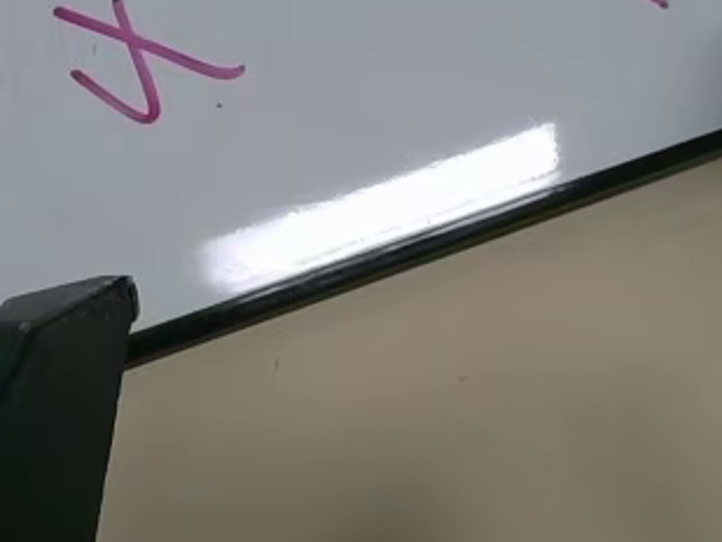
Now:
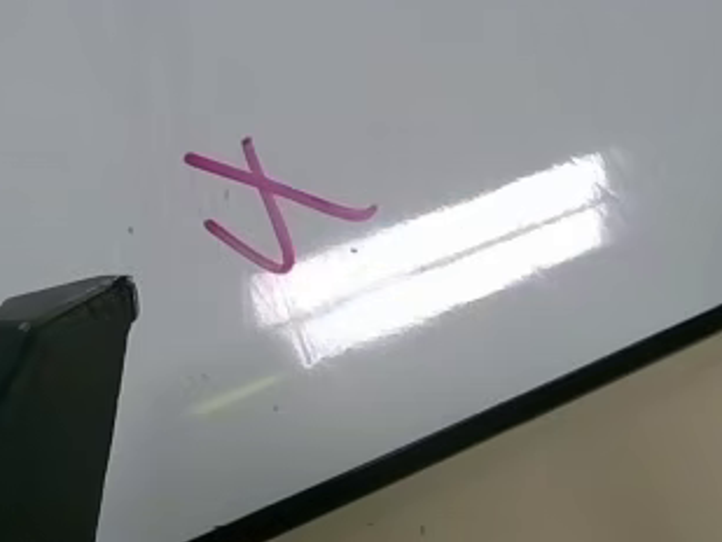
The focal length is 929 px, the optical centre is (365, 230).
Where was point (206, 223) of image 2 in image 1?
[73, 72]
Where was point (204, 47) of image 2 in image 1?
out of view
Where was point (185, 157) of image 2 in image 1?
[54, 10]
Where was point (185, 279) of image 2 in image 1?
[50, 123]
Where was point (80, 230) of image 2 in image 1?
out of view
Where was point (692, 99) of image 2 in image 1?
out of view
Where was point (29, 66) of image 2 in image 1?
out of view
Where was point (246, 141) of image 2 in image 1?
out of view
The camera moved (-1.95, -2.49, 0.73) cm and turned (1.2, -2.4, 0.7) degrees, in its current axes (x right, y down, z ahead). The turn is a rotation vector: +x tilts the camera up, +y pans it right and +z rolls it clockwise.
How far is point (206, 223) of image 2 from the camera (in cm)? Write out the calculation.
In image 1: (73, 72)
Lens distortion: small
Without the rotation = (73, 72) rotated by (-1.2, 2.4, -0.7) degrees = (114, 97)
Disparity in y = 97 - 223 = -126 px
Pixels from centre = 97 - 230 = -133 px
Depth = (focal length * move down - pixels from centre * move ahead) / disparity = (929 * (-2.49) - (-133) * 0.73) / (-126) = (-2313.21 - (-97.09)) / (-126) = -2216.12 / (-126) = 17.6 cm
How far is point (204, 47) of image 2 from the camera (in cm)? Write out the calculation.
In image 1: out of view, so can't triangulate
Depth by eye ~ 18.6 cm
